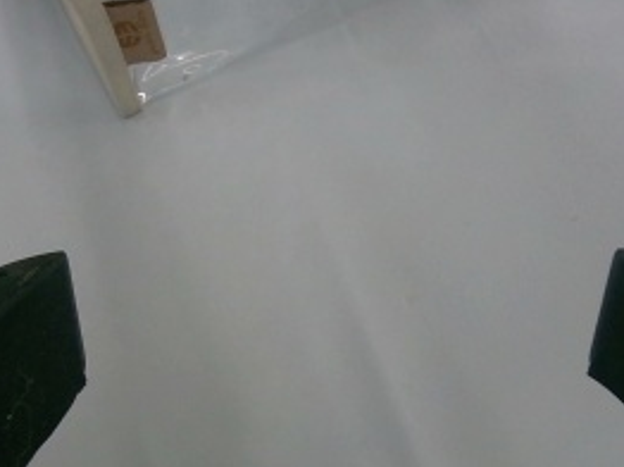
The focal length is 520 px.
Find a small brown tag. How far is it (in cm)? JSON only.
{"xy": [151, 48], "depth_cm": 21.3}
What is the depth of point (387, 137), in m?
0.234
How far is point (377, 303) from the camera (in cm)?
21.5
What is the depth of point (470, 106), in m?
0.237
